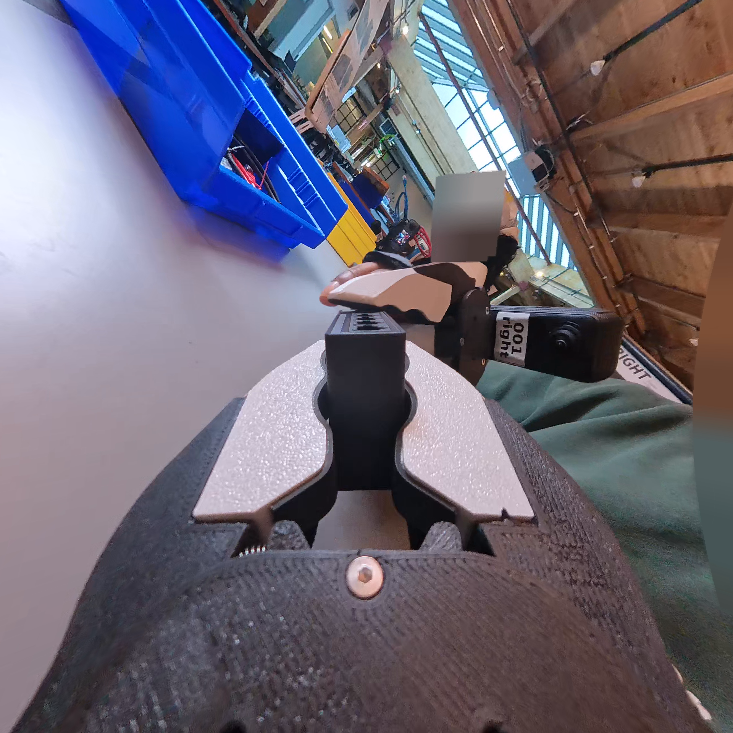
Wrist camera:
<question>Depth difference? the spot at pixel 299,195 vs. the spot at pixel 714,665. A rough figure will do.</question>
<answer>Approx. 0.29 meters</answer>
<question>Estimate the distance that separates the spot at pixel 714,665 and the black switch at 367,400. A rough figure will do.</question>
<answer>Approx. 0.25 meters</answer>
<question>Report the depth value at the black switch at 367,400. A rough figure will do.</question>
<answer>Approx. 0.09 meters</answer>
